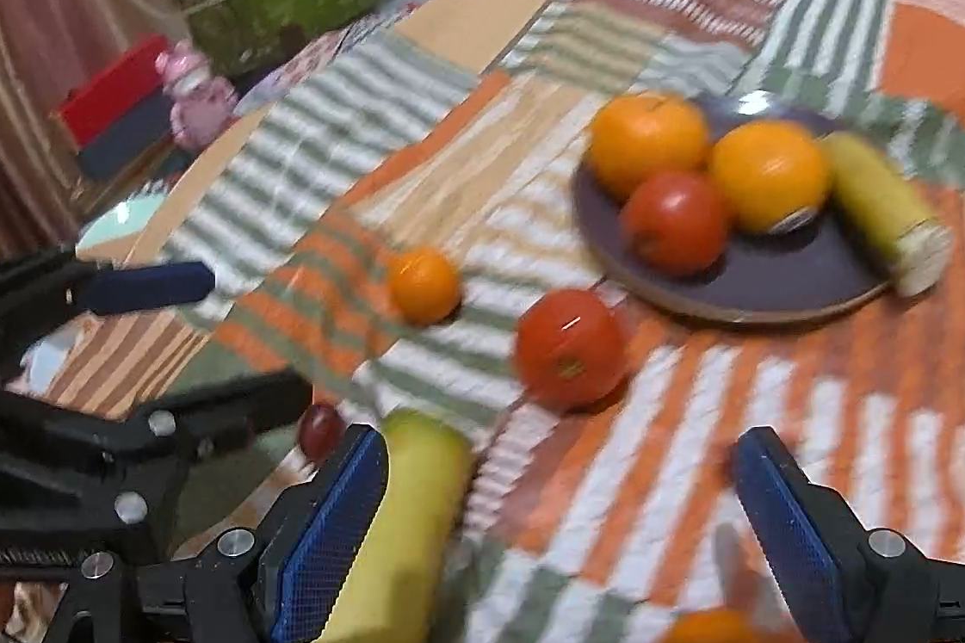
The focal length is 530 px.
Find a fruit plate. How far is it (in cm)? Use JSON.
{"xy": [814, 271], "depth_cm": 23.5}
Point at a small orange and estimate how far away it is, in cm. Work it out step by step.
Pixel: (423, 279)
Opposite edges: (414, 248), (434, 322)
Size in the image = sqrt((434 - 414)^2 + (322 - 248)^2) = 77 px
True size: about 3.8 cm
Depth = focal length * true size / size in the image = 530 * 3.8 / 77 = 26.2 cm
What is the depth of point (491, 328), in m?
0.25
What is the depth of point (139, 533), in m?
0.07
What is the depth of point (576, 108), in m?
0.37
